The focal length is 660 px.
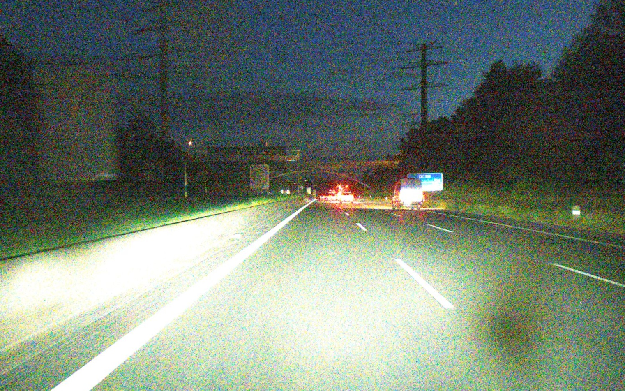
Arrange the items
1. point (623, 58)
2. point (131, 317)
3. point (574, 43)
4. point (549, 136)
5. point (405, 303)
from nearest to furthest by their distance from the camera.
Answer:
1. point (131, 317)
2. point (405, 303)
3. point (623, 58)
4. point (574, 43)
5. point (549, 136)

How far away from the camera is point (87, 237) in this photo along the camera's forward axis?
9.30 metres

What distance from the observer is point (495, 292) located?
33.6ft

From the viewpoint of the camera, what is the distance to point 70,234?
873 cm

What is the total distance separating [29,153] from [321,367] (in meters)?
54.2

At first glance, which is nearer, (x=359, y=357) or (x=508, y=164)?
(x=359, y=357)

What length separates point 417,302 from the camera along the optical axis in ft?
30.5

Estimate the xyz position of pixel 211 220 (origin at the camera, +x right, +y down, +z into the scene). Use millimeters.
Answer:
(-2841, 674, 18811)

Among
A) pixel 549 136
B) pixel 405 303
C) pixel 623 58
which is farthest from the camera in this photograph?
pixel 549 136

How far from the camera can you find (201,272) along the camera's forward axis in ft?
41.2

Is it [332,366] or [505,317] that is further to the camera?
[505,317]

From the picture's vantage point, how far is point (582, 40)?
1852 inches

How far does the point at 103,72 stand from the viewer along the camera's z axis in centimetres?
1277

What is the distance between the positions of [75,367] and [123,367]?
0.43 m

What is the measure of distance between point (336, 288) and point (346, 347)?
3.89m

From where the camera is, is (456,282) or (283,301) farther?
(456,282)

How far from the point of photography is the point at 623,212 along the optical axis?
100 ft

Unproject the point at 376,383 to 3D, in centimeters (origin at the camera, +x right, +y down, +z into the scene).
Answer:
(52, 145, 536)

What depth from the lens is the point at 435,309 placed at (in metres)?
8.62

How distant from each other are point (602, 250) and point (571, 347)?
1249 cm

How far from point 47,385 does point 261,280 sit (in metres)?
6.22

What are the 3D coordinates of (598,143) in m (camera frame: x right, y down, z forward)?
(19.08, -3.32, 43.64)

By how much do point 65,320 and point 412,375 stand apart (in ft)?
14.0
